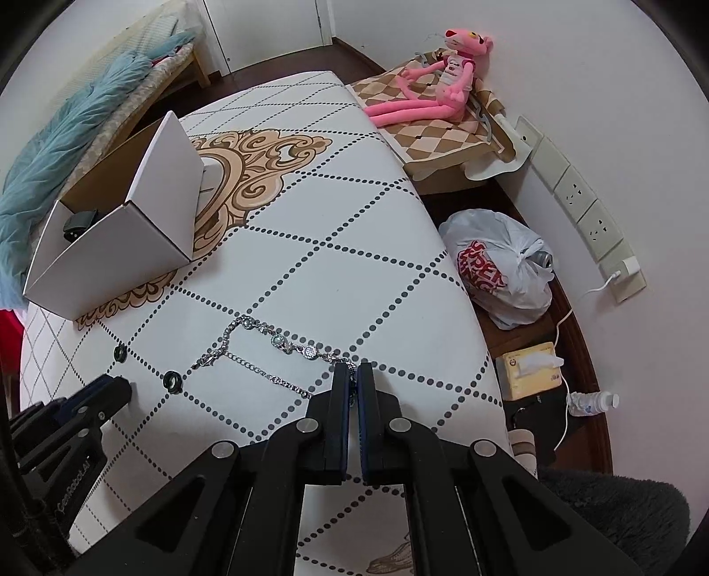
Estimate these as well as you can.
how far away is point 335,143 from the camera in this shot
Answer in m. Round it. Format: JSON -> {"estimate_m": 0.20}
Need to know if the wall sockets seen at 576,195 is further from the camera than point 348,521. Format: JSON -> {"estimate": true}
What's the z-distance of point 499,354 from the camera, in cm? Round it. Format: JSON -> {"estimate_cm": 53}
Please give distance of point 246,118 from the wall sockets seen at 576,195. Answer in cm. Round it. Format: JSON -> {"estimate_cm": 57}
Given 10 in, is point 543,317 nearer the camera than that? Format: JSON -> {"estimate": false}
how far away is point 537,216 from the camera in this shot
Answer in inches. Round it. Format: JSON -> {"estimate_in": 20}
